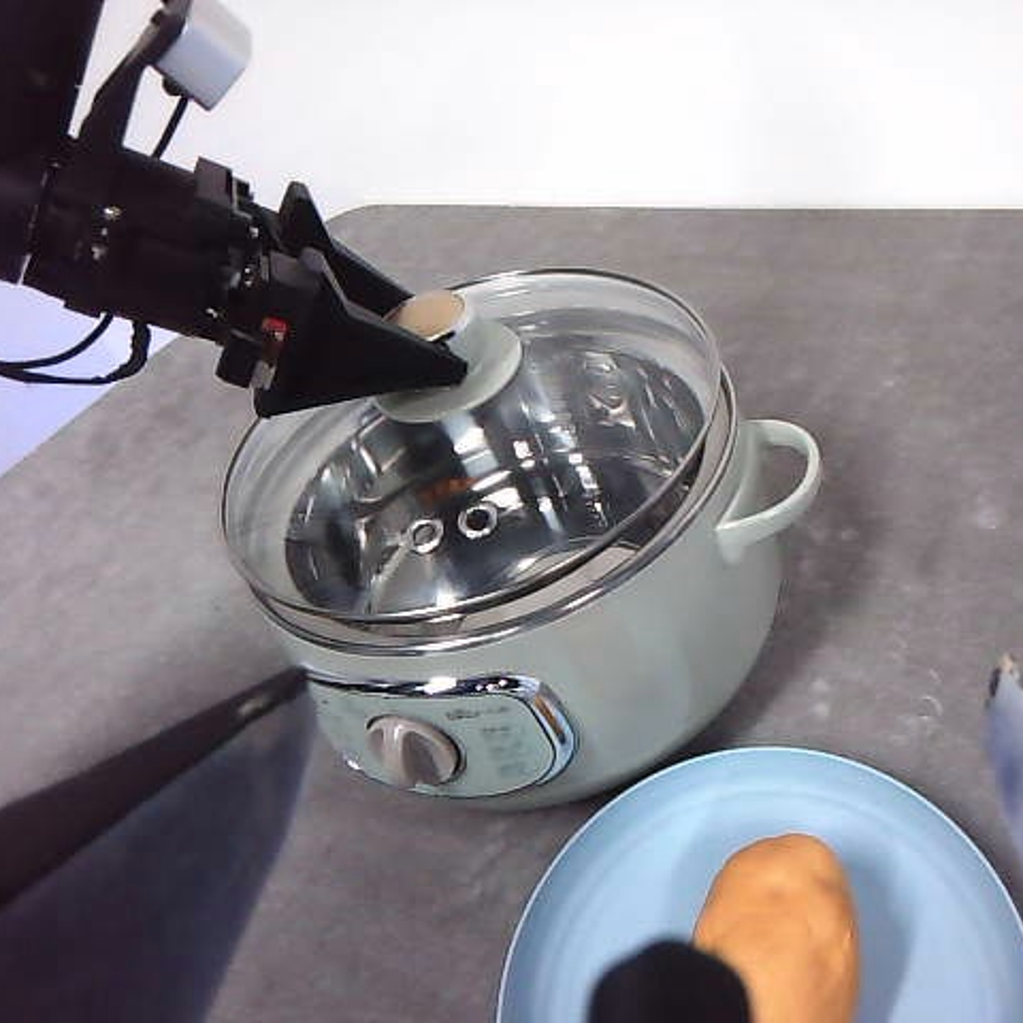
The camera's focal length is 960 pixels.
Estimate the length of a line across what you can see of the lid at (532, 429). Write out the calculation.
Real span: about 23.7 cm
Edges: (221, 512), (718, 380)
Span in the image = sqrt((718 - 221)^2 + (512 - 380)^2) = 514 px
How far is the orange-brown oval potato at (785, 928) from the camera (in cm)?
33.6
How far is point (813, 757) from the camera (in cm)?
41.9
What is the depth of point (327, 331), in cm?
39.1
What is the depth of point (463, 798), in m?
0.421
